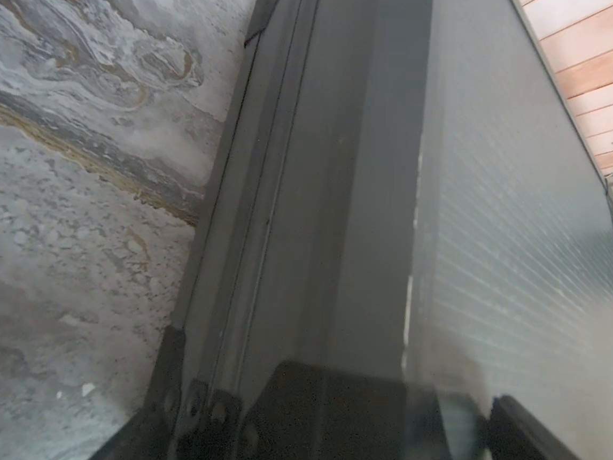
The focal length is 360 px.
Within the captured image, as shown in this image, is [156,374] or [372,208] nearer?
[372,208]

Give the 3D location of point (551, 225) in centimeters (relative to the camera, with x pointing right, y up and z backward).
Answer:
(11.6, 0.2, -16.2)

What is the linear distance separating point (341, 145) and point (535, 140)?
116 mm

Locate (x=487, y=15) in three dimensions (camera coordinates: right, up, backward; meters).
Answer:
(0.068, 0.075, -0.127)

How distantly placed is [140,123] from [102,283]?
0.190 ft

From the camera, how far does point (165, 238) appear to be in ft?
0.47

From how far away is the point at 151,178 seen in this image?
0.14 meters

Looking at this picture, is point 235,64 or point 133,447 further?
point 235,64

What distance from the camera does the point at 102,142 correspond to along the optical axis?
5.24 inches

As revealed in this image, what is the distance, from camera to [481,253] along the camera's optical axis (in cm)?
10.5

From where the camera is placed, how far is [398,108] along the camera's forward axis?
8.8cm

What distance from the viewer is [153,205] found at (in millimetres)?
143

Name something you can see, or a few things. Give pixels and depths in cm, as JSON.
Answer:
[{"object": "black corner cap", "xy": [323, 440], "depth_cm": 7.0}]

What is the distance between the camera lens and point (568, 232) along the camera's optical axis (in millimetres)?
182

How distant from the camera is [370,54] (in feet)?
0.31

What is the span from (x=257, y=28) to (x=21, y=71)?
89 millimetres

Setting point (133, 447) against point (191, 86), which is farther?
point (191, 86)

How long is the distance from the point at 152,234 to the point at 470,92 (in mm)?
123
